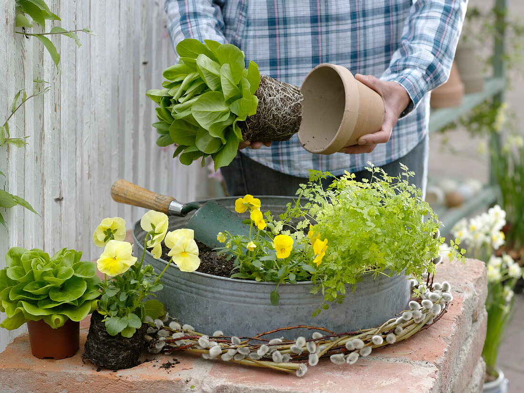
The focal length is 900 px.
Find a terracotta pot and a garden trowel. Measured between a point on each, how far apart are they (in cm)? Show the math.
Terracotta pot: pixel (337, 109), depth ~ 159.2 cm
Garden trowel: pixel (171, 206), depth ~ 146.4 cm
Difference across the image ~ 32.8 cm
Depth difference = 159.2 - 146.4 = 12.8 cm
Distance = sqrt(difference across the image**2 + depth difference**2) = sqrt(32.8**2 + 12.8**2) = 35.2 cm
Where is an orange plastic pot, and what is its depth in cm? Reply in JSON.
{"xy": [54, 339], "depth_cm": 131.9}
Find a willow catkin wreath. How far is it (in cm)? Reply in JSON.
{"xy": [302, 346], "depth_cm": 126.7}
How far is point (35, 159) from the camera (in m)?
1.494
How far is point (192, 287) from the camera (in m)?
1.294
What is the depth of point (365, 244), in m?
1.245
